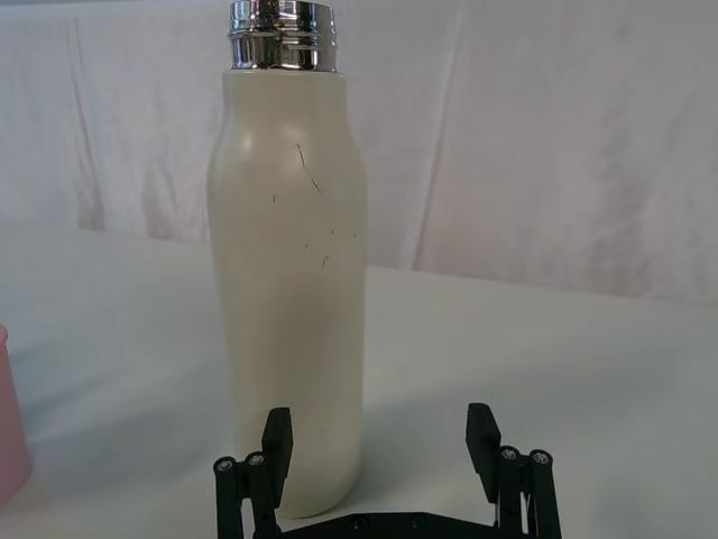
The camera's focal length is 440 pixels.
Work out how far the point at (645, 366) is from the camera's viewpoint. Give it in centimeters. Maybe 34.9 cm.
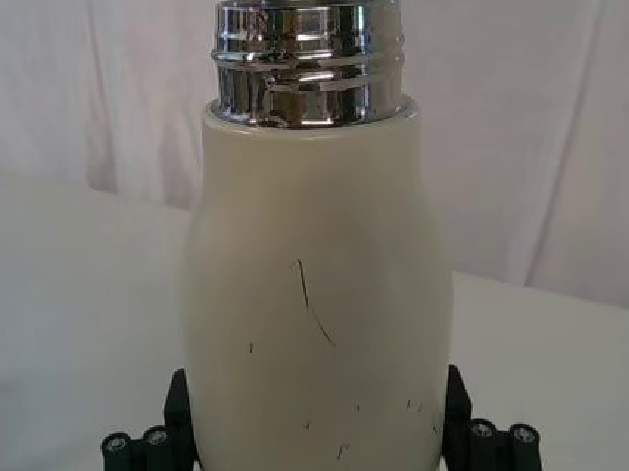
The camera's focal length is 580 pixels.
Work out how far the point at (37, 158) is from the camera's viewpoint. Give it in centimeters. Maybe 79.5 cm.
